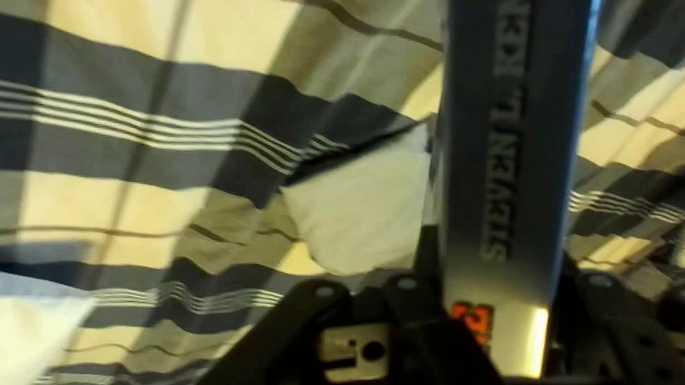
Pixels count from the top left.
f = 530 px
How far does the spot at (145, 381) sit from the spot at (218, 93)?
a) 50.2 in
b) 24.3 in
b
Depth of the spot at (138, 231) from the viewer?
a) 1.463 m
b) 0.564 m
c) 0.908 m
b
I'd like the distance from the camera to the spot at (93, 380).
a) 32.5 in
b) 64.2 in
a
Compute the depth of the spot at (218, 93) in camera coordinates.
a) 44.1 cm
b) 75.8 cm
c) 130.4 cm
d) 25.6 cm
a
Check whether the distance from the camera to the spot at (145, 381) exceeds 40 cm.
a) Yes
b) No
a
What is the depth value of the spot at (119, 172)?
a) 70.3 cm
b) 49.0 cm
b
